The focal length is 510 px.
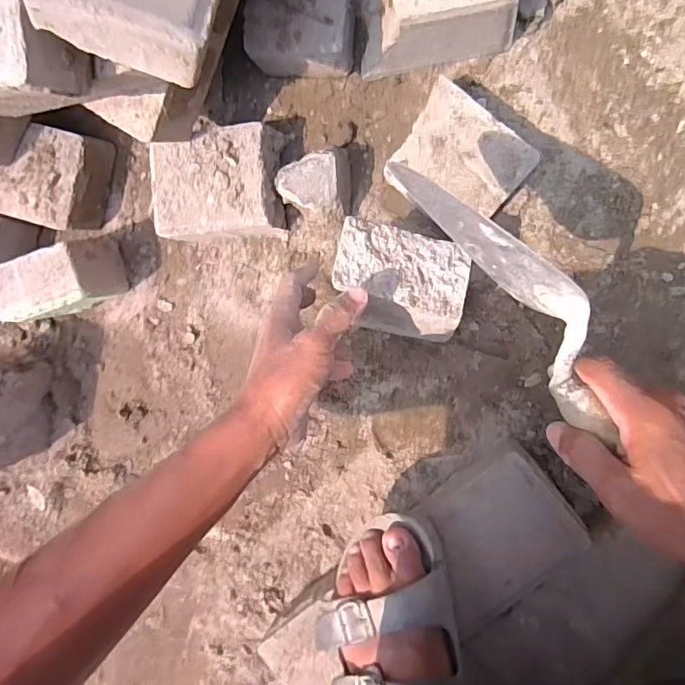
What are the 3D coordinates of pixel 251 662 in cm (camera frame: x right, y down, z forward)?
(-9.5, 33.7, 60.2)

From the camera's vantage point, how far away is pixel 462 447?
53.6 cm

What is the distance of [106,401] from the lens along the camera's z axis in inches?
24.96

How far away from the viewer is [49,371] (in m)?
0.62

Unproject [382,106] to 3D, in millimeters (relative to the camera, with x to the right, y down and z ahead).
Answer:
(43, -254, 521)

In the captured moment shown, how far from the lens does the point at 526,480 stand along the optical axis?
1.544 ft

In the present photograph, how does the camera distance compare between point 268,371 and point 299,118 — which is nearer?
point 268,371

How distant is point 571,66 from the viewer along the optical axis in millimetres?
475

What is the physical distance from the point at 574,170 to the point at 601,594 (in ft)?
1.28

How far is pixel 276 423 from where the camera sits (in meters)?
0.34

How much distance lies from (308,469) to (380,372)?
134 mm

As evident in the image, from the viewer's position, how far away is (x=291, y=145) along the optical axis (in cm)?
54.5

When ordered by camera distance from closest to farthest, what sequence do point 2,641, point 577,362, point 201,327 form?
point 2,641, point 577,362, point 201,327

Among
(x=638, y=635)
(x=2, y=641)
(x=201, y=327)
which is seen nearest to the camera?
(x=2, y=641)

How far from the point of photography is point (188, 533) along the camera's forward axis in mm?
325

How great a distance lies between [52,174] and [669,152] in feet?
2.08

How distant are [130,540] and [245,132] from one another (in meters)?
0.37

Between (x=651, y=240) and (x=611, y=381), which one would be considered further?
(x=651, y=240)

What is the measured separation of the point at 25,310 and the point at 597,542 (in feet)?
1.95

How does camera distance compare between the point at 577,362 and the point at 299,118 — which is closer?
the point at 577,362

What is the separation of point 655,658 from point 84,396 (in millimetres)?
627

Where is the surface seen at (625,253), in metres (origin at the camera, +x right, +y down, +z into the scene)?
(0.281, -0.089, 0.489)

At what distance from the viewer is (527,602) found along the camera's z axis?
49.3 centimetres
